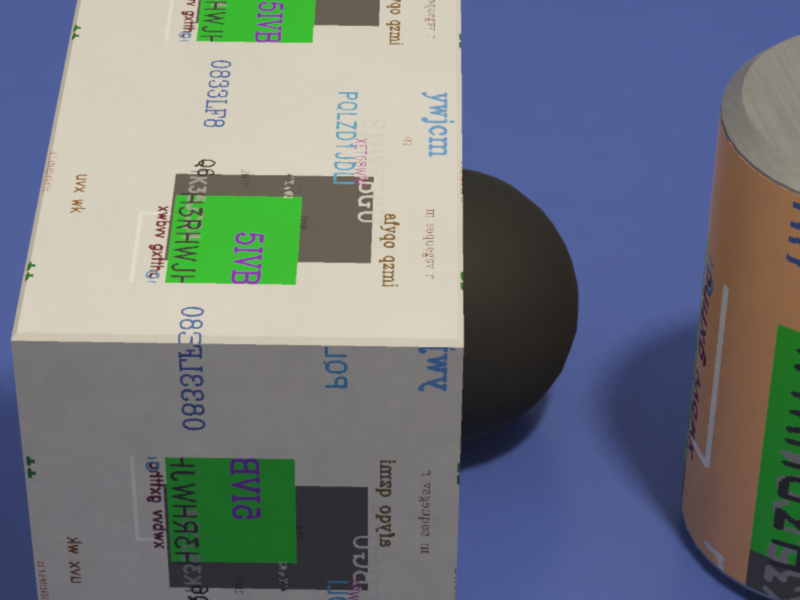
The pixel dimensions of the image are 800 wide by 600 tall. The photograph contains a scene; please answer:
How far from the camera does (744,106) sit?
0.567 m

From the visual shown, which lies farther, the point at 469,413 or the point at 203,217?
the point at 469,413

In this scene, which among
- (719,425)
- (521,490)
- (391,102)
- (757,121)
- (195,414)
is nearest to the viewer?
(195,414)

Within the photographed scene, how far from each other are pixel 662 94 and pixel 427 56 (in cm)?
37.5

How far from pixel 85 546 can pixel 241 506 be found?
24 millimetres

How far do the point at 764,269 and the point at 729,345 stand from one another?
0.027 m

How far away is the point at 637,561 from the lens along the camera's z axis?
0.635 meters

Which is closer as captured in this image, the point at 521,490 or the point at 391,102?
the point at 391,102

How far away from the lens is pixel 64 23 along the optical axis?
81.2cm

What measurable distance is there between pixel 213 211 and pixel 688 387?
1.034ft

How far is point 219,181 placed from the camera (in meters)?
0.393

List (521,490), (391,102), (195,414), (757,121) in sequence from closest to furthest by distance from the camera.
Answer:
(195,414), (391,102), (757,121), (521,490)

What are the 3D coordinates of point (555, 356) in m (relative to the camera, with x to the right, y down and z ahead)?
(0.037, 0.013, 0.641)

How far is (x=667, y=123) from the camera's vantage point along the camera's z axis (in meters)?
0.774

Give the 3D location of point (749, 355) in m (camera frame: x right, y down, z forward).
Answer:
(0.076, 0.012, 0.585)

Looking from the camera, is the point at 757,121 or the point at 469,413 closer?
the point at 757,121

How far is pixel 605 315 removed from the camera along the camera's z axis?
2.317 feet

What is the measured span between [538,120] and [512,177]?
0.029 metres

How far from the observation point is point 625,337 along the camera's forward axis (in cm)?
69.9

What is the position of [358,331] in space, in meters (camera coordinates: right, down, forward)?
(-0.006, 0.004, 0.366)

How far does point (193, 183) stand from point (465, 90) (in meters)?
0.400

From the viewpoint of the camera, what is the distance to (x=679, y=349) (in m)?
0.696

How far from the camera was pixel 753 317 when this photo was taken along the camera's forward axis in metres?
0.578
